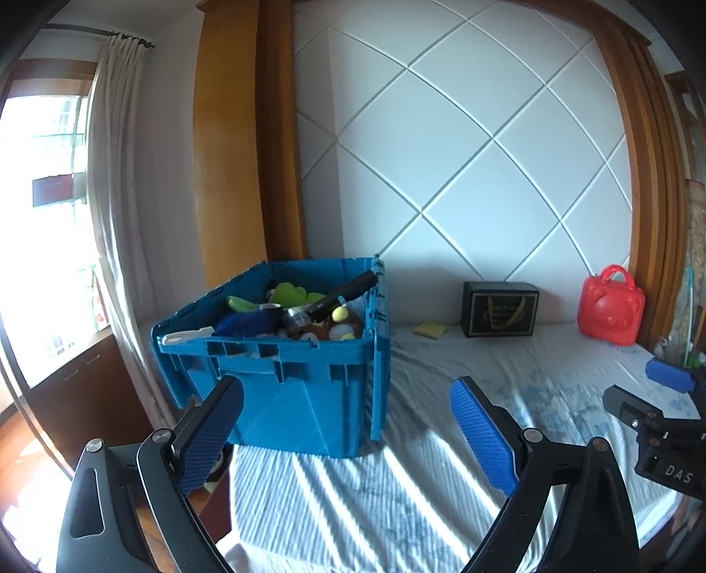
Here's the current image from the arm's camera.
If I'm looking through this camera, how far away is point (523, 191)?
a) 52.7 cm b) 34.1 cm c) 22.1 cm d) 81.3 cm
d

Is point (466, 175) out past 40 cm from the camera?
a) Yes b) No
a

Depth reading at point (335, 535)?
a) 16.7 cm b) 8.8 cm c) 60.9 cm d) 31.9 cm
d

Compute the depth of point (463, 498) in camera coordinates.
a) 35.8 cm b) 17.3 cm
a

